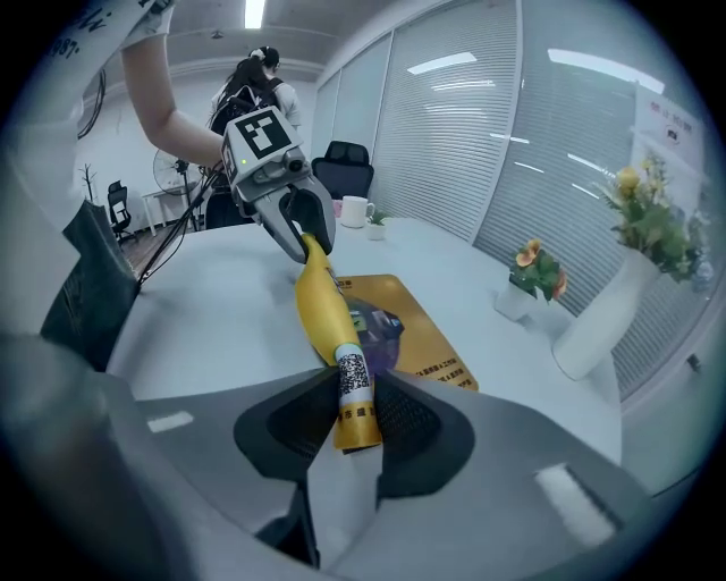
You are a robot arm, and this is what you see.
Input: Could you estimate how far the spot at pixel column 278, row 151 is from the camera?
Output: Roughly 153 millimeters.
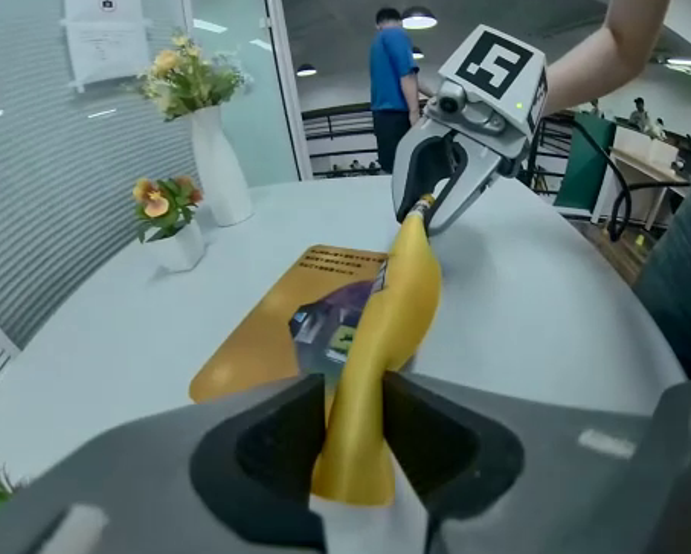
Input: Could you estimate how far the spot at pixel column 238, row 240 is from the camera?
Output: Roughly 390 millimeters.
